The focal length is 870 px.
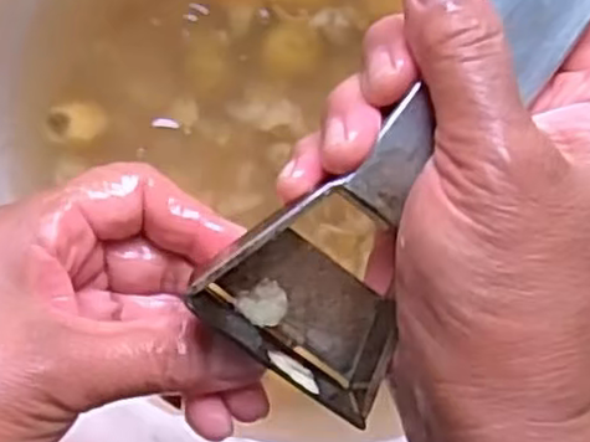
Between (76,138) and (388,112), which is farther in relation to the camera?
(76,138)

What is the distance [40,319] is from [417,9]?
0.129m

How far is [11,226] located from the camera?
241mm

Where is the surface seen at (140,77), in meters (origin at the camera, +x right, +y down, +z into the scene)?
(-0.079, -0.074, 0.439)

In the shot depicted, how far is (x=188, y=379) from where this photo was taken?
237mm

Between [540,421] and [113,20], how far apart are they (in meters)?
0.294

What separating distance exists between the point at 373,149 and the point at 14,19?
23.9 cm

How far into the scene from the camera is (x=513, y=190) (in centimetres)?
21.1

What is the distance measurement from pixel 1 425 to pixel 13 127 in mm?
230

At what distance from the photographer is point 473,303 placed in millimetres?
214

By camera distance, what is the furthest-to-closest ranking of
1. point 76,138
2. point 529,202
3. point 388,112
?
point 76,138 > point 388,112 > point 529,202

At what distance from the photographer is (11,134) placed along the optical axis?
0.412m

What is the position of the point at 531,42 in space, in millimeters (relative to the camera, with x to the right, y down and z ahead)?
(64, -49, 243)

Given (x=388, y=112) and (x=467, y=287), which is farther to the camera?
(x=388, y=112)

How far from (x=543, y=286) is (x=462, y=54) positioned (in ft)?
0.194

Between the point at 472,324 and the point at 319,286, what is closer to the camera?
the point at 472,324

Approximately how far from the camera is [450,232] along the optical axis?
216mm

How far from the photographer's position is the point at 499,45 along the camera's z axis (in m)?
0.221

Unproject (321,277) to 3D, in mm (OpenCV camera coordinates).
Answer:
(7, 16, 249)

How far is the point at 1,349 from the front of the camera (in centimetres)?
21.8

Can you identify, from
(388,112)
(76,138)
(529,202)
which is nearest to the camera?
(529,202)

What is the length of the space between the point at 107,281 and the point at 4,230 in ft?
0.133

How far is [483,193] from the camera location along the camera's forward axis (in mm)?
211
